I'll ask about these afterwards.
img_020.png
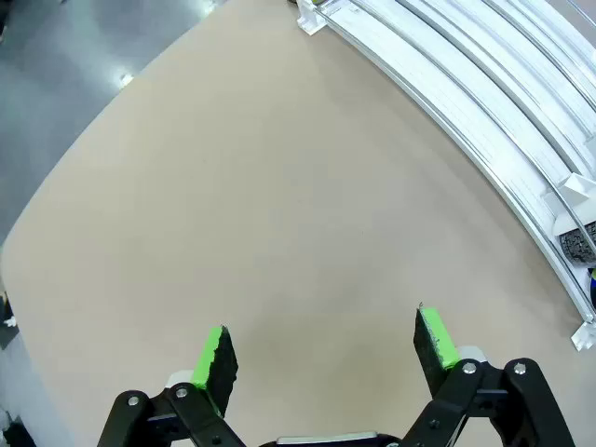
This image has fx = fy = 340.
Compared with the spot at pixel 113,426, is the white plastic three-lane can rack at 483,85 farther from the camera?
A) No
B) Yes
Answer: B)
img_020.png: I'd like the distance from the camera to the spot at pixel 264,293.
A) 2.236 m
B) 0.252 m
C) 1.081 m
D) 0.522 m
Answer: B)
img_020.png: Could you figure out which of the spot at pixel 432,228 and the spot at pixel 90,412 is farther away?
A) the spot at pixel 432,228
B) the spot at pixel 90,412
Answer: B)
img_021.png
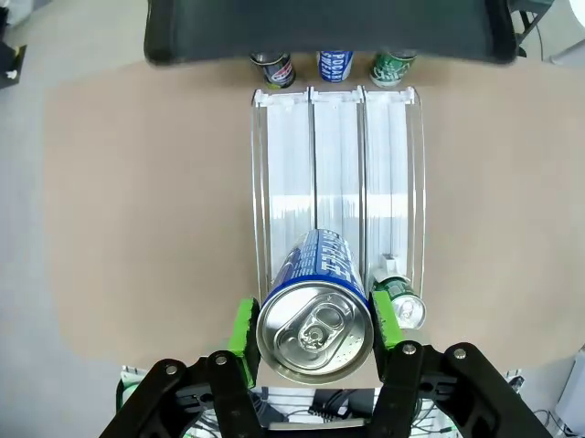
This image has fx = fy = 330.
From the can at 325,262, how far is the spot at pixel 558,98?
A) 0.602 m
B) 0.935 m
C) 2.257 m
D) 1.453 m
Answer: A)
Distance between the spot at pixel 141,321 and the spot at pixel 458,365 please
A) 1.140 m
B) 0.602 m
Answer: B)
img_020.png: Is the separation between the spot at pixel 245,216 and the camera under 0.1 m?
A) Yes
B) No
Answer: B)
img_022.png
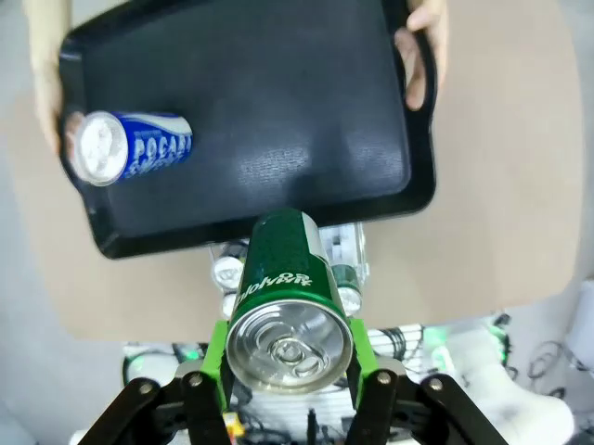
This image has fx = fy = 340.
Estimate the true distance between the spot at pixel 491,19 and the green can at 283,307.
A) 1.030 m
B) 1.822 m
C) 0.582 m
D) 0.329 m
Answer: C)
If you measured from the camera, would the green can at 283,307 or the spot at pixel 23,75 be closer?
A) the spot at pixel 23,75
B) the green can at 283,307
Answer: B)
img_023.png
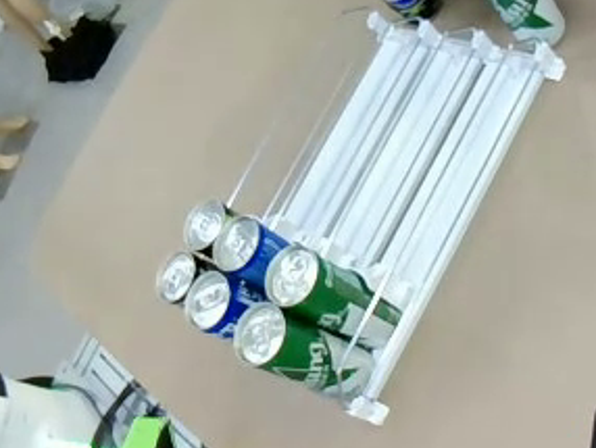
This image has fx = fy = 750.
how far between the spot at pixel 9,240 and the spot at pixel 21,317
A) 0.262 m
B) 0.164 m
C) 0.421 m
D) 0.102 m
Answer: C)
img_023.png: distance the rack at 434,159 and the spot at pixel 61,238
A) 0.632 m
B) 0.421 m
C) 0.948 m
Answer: A)
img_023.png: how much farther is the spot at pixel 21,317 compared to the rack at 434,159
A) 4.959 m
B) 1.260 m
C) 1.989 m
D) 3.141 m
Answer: C)
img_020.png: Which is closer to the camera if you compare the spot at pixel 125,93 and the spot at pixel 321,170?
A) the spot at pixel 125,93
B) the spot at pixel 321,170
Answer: B)
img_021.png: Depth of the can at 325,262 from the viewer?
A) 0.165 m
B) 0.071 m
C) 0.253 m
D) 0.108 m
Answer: A)
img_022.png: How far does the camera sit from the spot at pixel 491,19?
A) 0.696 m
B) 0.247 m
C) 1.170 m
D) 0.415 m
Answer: D)
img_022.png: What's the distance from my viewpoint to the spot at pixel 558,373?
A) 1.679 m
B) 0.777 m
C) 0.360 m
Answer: A)
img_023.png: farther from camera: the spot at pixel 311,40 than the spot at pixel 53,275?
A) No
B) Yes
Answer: A)
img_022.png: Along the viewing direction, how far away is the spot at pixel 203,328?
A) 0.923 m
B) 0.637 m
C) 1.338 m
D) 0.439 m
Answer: B)
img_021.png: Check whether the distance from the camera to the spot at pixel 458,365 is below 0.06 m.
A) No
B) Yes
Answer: A)
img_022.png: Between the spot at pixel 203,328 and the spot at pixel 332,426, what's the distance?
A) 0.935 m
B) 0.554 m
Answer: B)
